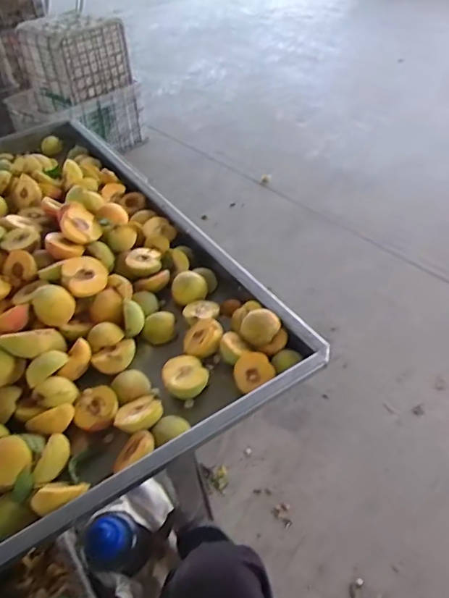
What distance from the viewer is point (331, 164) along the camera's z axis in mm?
2171

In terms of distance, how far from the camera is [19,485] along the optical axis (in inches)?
22.04

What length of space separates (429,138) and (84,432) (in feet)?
7.43

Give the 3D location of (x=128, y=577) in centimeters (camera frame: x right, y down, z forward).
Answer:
(-16.7, 48.5, 81.9)

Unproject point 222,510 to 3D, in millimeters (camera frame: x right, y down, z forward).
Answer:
(-4, 428, 952)

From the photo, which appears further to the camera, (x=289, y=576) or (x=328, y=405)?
(x=328, y=405)

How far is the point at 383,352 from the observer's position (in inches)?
48.63

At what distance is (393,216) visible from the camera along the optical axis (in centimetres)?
167.2

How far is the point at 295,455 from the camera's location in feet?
3.43

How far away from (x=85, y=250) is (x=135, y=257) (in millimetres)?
90

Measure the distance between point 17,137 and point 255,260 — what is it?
0.79 meters

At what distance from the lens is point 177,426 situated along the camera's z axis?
0.61 metres

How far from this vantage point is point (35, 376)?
25.86 inches

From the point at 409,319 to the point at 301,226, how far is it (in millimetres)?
538

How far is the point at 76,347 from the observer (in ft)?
2.29

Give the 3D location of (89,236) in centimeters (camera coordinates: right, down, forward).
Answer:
(-24.1, -11.2, 83.7)

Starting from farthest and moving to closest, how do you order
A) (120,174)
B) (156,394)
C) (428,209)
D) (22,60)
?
(22,60) → (428,209) → (120,174) → (156,394)

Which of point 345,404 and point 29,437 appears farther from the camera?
point 345,404

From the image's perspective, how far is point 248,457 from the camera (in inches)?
41.08

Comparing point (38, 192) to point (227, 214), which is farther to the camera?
point (227, 214)

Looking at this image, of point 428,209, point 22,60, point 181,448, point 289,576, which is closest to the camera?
point 181,448

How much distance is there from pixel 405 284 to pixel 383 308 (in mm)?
119

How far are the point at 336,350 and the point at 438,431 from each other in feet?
1.00
